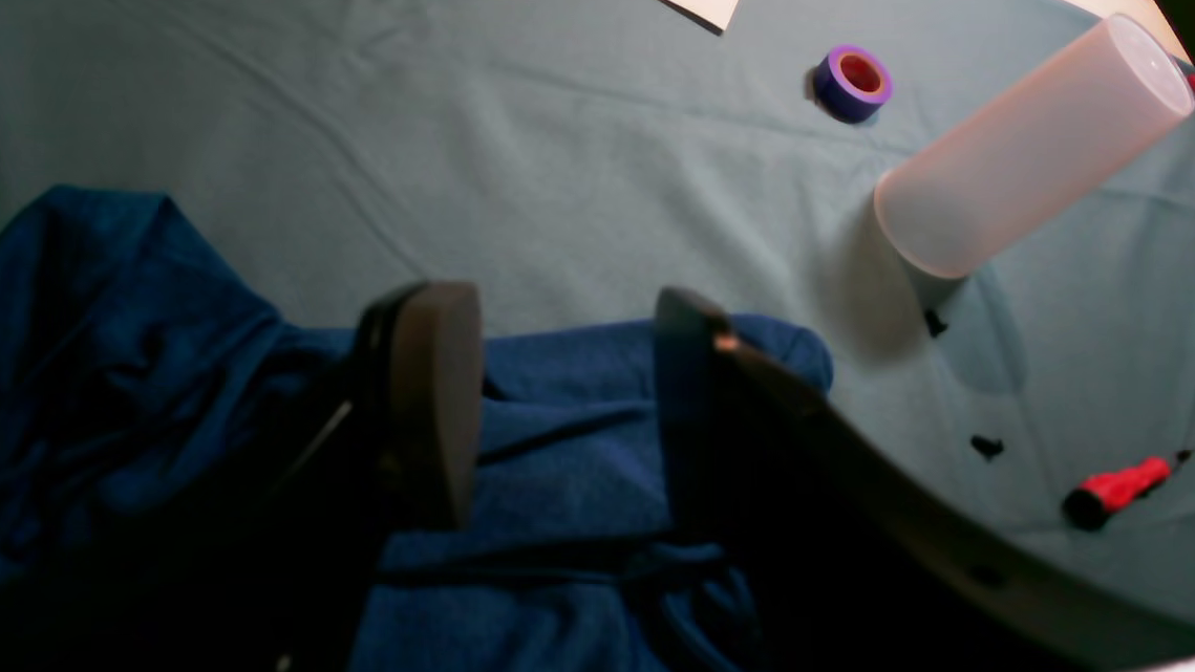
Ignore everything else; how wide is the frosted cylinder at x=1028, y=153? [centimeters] 6.9 cm
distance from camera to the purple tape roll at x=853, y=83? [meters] 0.394 m
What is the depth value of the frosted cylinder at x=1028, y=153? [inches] 11.4 in
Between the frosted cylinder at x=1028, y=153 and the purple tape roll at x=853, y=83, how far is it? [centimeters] 14.0 cm
